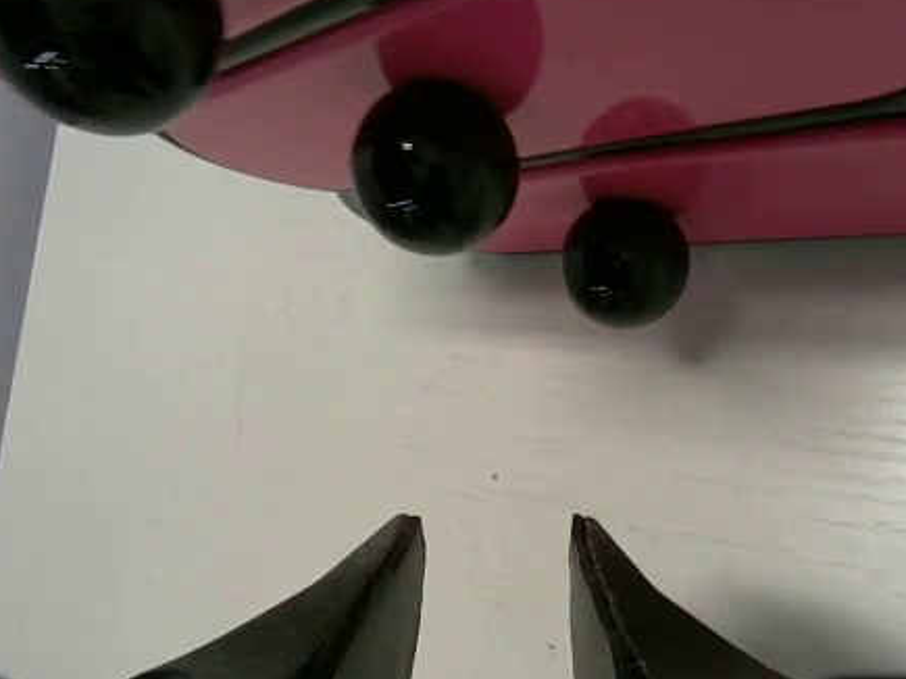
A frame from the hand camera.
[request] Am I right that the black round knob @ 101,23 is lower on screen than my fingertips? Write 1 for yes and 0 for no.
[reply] 0
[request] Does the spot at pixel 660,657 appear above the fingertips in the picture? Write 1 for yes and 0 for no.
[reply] 0
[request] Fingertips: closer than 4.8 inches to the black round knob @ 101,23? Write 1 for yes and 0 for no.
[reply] 1
